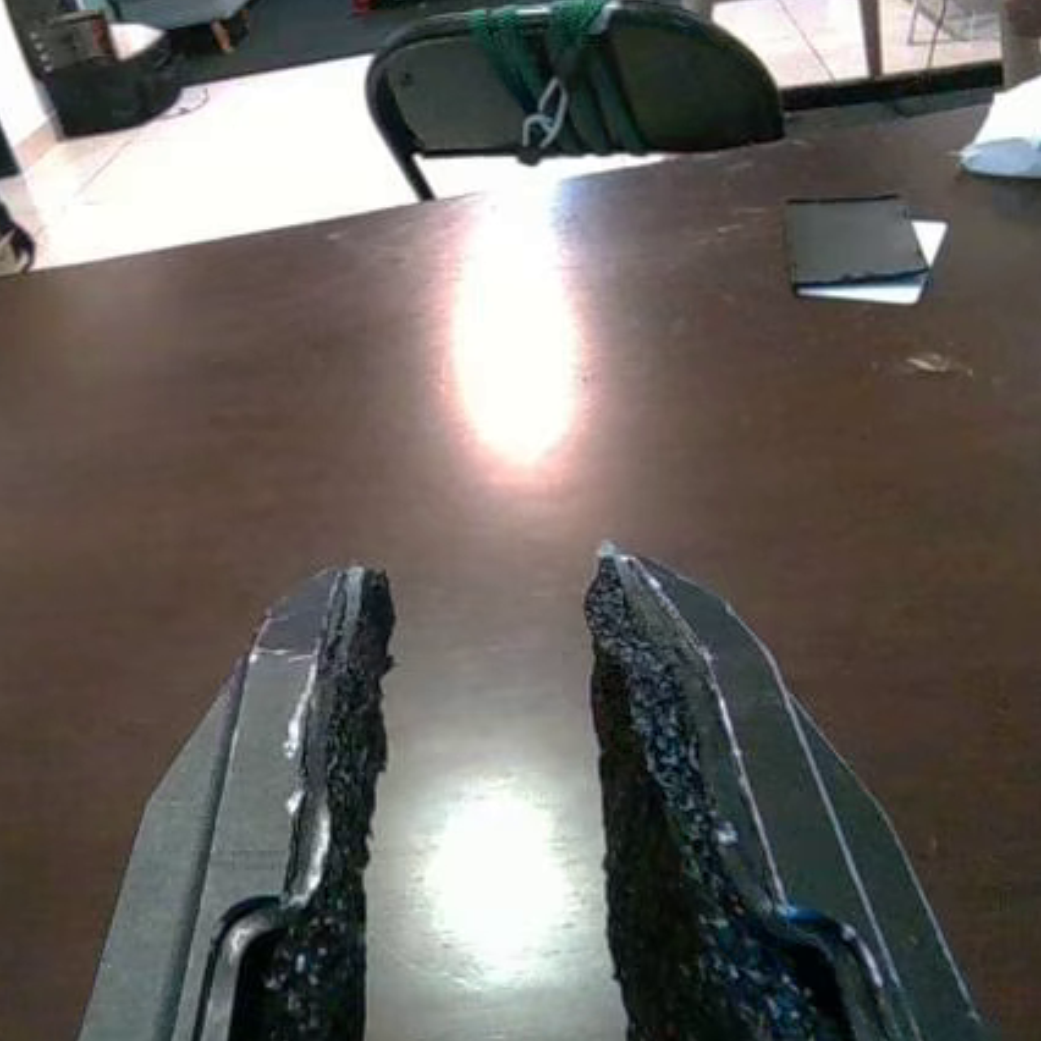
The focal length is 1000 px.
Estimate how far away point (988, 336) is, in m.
0.404
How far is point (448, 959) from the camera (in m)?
0.248
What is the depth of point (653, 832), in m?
0.078
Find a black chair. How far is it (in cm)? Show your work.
Pixel: (577, 76)
Edges: (369, 115), (753, 54)
Span in pixels = √((753 − 369)² + (115 − 54)²) = 389 px
Physical span ≈ 35.3 cm
Distance from the camera = focal length × physical span ÷ span in pixels = 1000 × 35.3 ÷ 389 = 90.7 cm
